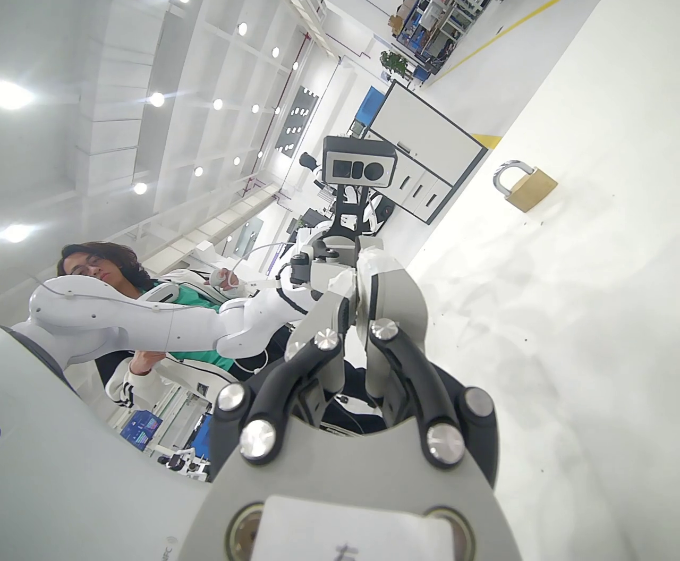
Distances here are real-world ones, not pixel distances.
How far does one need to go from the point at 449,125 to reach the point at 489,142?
0.39 metres

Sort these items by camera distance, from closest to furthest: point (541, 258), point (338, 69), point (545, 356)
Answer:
1. point (545, 356)
2. point (541, 258)
3. point (338, 69)

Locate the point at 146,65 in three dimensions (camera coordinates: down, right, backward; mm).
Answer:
(-2508, -2352, -2818)

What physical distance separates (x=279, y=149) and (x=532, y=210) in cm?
671.3

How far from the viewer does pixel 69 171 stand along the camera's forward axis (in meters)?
2.68

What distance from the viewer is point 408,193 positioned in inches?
100.17

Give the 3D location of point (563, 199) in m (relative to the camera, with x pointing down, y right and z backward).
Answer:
(-0.075, 0.235, -0.253)

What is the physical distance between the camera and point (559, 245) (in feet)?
0.77

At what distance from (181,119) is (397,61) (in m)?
4.58

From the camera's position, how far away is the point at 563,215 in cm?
24.3

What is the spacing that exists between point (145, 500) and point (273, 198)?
640.9 centimetres

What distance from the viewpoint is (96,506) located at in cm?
24.6

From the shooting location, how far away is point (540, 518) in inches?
5.68

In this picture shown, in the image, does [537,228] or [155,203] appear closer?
[537,228]

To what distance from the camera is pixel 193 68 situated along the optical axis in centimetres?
344.2

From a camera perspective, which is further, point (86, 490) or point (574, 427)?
point (86, 490)

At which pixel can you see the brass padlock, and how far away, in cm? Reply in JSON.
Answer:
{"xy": [525, 185], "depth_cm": 28.0}

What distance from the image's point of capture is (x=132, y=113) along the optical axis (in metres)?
3.04
